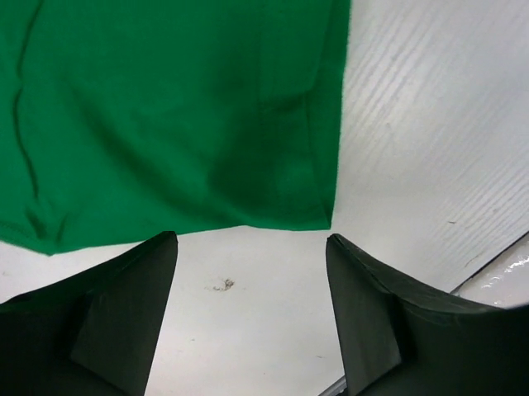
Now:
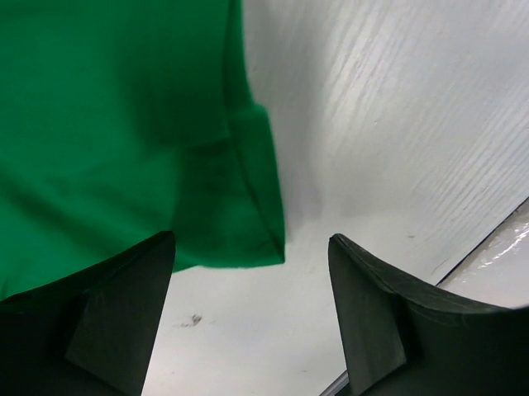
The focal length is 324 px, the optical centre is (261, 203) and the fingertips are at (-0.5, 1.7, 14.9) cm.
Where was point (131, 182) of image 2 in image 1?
[204, 130]
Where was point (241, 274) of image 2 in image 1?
[285, 237]
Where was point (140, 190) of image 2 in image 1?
[210, 139]
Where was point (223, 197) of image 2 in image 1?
[286, 155]
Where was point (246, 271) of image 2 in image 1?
[291, 235]
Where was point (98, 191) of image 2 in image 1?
[172, 135]
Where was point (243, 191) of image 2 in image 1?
[306, 152]
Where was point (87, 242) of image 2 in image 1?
[150, 185]
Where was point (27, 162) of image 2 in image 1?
[117, 98]
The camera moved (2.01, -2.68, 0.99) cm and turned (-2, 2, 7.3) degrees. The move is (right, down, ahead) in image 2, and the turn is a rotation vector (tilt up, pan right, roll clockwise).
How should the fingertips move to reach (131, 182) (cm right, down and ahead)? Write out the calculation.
In image 1: (204, 130)
Lens distortion: small
Corrected for the turn = (204, 130) rotated by (2, -2, -7.3) degrees = (182, 126)
Shift in y = 126 - 182 = -56 px
Pixels from centre = 126 - 203 = -77 px
Depth = (focal length * move down - pixels from centre * move ahead) / shift = (324 * (-2.68) - (-77) * 0.99) / (-56) = (-868.32 - (-76.23)) / (-56) = -792.09 / (-56) = 14.1 cm
Right of the camera = (x - centre x) * depth / focal length = (131 - 261) * 14.1 / 324 = -5.7 cm
Down from the camera = (y - centre y) * depth / focal length = (182 - 203) * 14.1 / 324 = -0.9 cm
From the fingertips = (right, down, depth) - fingertips = (-5.7, -0.9, 14.1) - (-0.5, 1.7, 14.9) = (-5.2, -2.6, -0.8) cm
Between the fingers? no
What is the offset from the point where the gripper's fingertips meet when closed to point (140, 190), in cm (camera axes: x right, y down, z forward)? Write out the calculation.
In image 1: (210, 139)
Lens distortion: small
Corrected for the turn = (210, 139) rotated by (2, -2, -7.3) degrees = (189, 135)
Shift in y = 135 - 190 = -55 px
Pixels from centre = 135 - 203 = -68 px
Depth = (focal length * move down - pixels from centre * move ahead) / shift = (324 * (-2.68) - (-68) * 0.99) / (-55) = (-868.32 - (-67.32)) / (-55) = -801 / (-55) = 14.6 cm
Right of the camera = (x - centre x) * depth / focal length = (140 - 261) * 14.6 / 324 = -5.5 cm
Down from the camera = (y - centre y) * depth / focal length = (190 - 203) * 14.6 / 324 = -0.6 cm
From the fingertips = (right, down, depth) - fingertips = (-5.5, -0.6, 14.6) - (-0.5, 1.7, 14.9) = (-5.0, -2.3, -0.3) cm
Between the fingers? maybe
